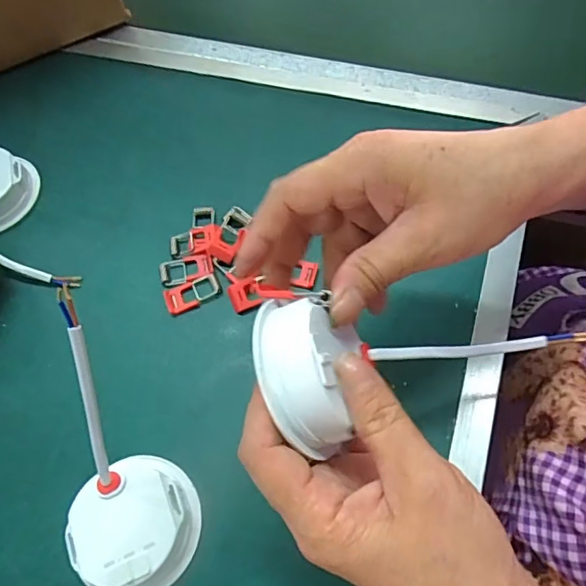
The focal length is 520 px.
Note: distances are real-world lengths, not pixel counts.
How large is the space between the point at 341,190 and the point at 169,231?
0.193 metres

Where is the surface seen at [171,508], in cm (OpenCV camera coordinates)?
(-6.4, 11.4, 27.7)

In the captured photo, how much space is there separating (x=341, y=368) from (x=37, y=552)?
20.8 cm

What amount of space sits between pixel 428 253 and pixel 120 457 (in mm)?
217

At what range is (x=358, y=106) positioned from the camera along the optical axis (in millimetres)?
412

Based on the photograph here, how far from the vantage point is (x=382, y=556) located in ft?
0.609

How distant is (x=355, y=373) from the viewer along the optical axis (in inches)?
8.39

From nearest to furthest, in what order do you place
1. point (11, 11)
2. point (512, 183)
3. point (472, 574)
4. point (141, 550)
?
point (472, 574)
point (512, 183)
point (141, 550)
point (11, 11)

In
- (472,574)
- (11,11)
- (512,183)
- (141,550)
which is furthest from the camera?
(11,11)

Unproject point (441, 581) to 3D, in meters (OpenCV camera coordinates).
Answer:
(0.051, 0.100, 0.181)

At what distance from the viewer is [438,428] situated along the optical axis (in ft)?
0.987

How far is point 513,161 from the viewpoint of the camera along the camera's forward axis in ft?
0.684

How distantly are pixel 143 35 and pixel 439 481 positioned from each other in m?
0.456

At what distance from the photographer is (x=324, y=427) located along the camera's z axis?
21.0cm

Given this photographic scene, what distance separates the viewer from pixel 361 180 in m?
0.217

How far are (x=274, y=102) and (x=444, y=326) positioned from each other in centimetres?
23.2

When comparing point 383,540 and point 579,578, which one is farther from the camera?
point 579,578

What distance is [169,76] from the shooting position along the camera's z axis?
1.464 feet

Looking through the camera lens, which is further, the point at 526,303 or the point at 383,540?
the point at 526,303

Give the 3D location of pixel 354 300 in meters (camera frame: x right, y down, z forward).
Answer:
(0.027, 0.003, 0.225)

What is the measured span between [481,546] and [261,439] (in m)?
0.087

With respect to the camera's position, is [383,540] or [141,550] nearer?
[383,540]

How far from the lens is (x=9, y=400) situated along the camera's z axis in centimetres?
33.2
